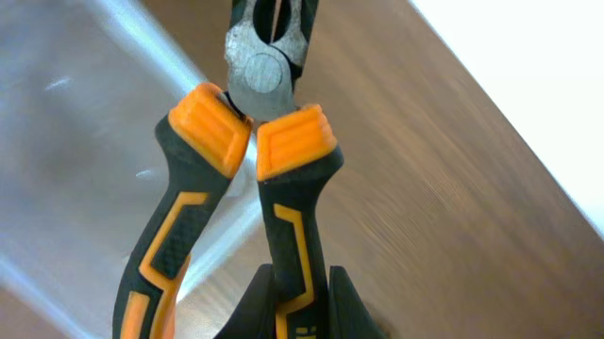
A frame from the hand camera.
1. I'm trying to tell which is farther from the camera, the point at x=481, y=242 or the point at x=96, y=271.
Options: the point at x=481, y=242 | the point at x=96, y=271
the point at x=481, y=242
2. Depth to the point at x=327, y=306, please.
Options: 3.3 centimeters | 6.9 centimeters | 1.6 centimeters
6.9 centimeters
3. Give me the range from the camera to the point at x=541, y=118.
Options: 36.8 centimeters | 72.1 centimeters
36.8 centimeters
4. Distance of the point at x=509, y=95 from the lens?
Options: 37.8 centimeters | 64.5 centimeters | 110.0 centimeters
37.8 centimeters
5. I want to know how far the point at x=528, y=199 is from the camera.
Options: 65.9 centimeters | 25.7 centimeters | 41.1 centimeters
41.1 centimeters
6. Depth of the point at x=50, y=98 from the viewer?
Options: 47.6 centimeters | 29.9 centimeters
29.9 centimeters
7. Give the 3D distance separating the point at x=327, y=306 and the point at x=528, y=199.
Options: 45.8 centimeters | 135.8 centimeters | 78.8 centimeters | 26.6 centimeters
45.8 centimeters
